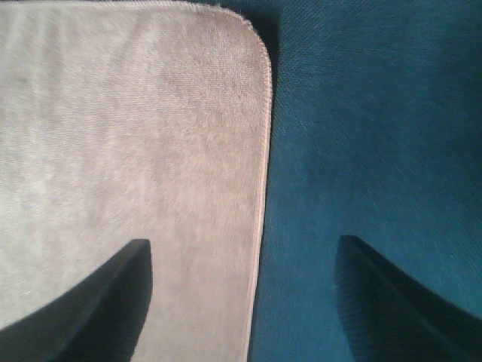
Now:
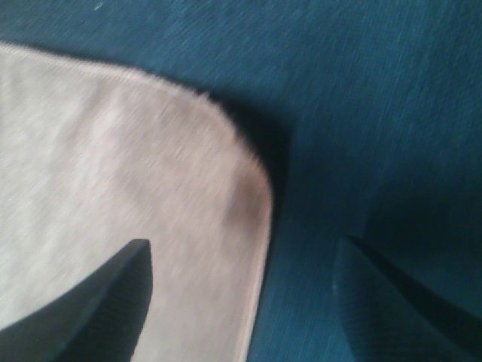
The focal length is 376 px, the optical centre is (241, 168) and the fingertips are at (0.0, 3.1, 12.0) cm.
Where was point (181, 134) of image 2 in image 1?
[204, 37]
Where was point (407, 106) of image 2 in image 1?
out of view
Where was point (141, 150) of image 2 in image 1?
[176, 55]
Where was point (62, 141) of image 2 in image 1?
[113, 63]
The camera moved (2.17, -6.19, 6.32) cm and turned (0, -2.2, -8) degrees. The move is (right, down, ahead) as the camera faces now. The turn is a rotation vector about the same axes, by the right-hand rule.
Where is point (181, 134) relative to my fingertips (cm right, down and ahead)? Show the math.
Same point in image 1: (204, 37)
Lens distortion: small
Corrected for the turn = (204, 37) rotated by (0, 2.2, 8) degrees = (237, 34)
Shift in y = 34 - 134 = -100 px
Pixels from centre = 34 - 168 = -134 px
Depth = (focal length × move down - pixels from centre × move ahead) / shift = (376 × (-6.19) - (-134) × 6.32) / (-100) = (-2327.44 - (-846.88)) / (-100) = -1480.56 / (-100) = 14.8 cm
Right of the camera = (x - centre x) × depth / focal length = (181 - 241) × 14.8 / 376 = -2.4 cm
Down from the camera = (y - centre y) × depth / focal length = (134 - 168) × 14.8 / 376 = -1.3 cm
Offset = (right, down, depth) - fingertips = (-2.4, -1.3, 14.8) - (0.0, 3.1, 12.0) = (-2.4, -4.4, 2.8) cm
Between the fingers? no
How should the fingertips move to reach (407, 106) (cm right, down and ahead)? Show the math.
Same point in image 1: out of view, so can't triangulate
Depth by eye ≈ 12.1 cm
Right of the camera = (x - centre x) × depth / focal length = (407 - 241) × 12.1 / 376 = 5.3 cm
Down from the camera = (y - centre y) × depth / focal length = (106 - 168) × 12.1 / 376 = -2.0 cm
Offset = (right, down, depth) - fingertips = (5.3, -2.0, 12.1) - (0.0, 3.1, 12.0) = (5.3, -5.1, 0.1) cm
Between the fingers? no
